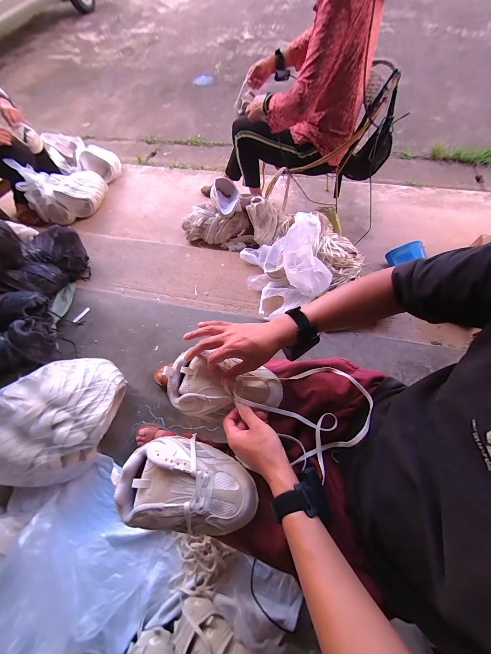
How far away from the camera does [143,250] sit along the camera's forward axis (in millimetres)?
1249

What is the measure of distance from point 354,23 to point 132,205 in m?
1.355

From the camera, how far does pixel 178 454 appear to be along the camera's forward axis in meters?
0.369

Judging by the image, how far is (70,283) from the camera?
112.8 centimetres

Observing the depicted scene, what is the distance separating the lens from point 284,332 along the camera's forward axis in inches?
15.11

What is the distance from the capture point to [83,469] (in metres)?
0.759

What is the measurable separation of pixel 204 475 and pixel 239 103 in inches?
54.31

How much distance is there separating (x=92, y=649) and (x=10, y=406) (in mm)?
703

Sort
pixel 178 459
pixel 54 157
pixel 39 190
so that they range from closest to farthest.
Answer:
pixel 178 459 < pixel 39 190 < pixel 54 157

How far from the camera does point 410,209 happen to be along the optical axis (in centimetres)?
120.8

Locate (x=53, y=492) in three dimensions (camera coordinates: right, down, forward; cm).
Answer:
(-64.0, 55.1, 76.1)

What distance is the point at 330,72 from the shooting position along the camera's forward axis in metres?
0.658

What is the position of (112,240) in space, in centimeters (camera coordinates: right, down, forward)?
(-75.1, -49.1, 128.8)

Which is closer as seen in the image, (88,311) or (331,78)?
(331,78)

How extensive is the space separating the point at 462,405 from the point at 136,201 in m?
1.812

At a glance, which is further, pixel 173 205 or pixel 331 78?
pixel 173 205

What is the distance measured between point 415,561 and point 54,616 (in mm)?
813

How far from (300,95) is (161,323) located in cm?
95.5

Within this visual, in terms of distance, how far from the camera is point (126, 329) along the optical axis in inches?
41.07

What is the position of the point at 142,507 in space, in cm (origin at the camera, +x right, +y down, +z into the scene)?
(-14.7, 25.9, 32.6)

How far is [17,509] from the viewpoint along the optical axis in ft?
2.358

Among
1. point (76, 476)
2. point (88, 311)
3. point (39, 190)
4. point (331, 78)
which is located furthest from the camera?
point (39, 190)

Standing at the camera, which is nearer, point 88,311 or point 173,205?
point 88,311
